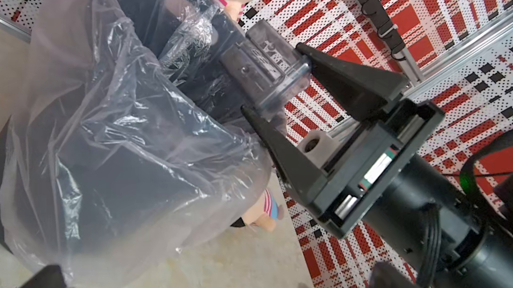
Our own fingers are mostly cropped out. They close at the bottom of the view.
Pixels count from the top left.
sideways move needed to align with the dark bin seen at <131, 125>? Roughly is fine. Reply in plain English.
Measured left/right from the fingertips, the dark bin seen at <131, 125> sits 2 in left.
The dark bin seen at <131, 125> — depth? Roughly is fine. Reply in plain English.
The camera depth at the dark bin seen at <131, 125> is 8 in.
